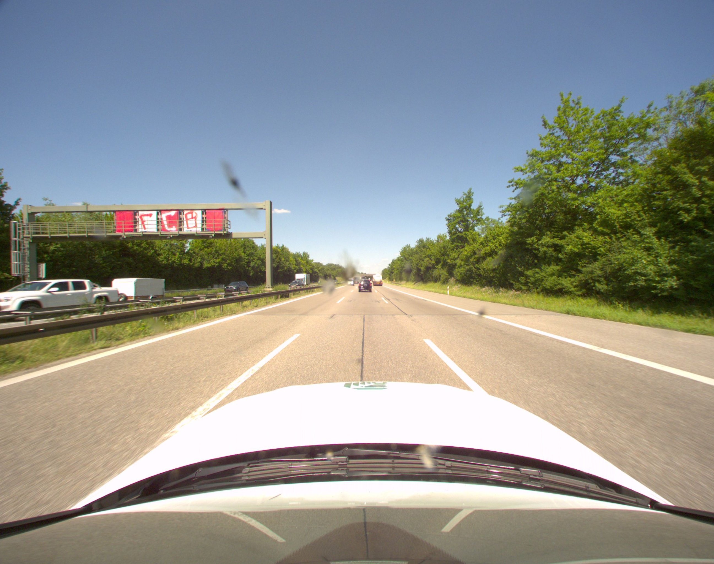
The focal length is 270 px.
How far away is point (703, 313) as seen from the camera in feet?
33.8

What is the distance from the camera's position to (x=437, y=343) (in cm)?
627

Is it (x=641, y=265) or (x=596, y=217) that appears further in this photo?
(x=596, y=217)

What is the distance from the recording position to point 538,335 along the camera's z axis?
7197mm

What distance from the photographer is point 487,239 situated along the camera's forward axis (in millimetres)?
32064

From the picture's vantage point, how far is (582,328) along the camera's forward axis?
813 centimetres

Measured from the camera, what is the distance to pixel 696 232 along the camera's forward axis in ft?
38.6

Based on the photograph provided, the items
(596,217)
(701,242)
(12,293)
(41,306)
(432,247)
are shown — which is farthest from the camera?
(432,247)

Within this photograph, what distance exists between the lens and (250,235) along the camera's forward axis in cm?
2259

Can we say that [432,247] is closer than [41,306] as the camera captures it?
No

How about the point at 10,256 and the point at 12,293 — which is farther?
the point at 10,256

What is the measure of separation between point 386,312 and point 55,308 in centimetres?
1143

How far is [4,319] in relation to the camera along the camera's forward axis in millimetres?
7070

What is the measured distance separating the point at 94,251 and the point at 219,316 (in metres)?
29.9

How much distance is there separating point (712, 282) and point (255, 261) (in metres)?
69.3

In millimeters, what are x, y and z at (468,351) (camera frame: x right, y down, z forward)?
(2202, 1453, 5509)

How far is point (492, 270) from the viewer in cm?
2888

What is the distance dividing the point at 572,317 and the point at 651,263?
5732 mm

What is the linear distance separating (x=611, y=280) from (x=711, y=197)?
197 inches

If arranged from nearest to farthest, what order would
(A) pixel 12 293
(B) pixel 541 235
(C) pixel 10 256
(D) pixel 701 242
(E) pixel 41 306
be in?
1. (A) pixel 12 293
2. (E) pixel 41 306
3. (D) pixel 701 242
4. (B) pixel 541 235
5. (C) pixel 10 256

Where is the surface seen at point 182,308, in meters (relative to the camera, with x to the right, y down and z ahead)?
(-6.40, 1.00, 9.53)

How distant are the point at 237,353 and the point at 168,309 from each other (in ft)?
17.2

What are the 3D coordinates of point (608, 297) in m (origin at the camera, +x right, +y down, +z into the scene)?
(13.80, 0.93, 14.95)
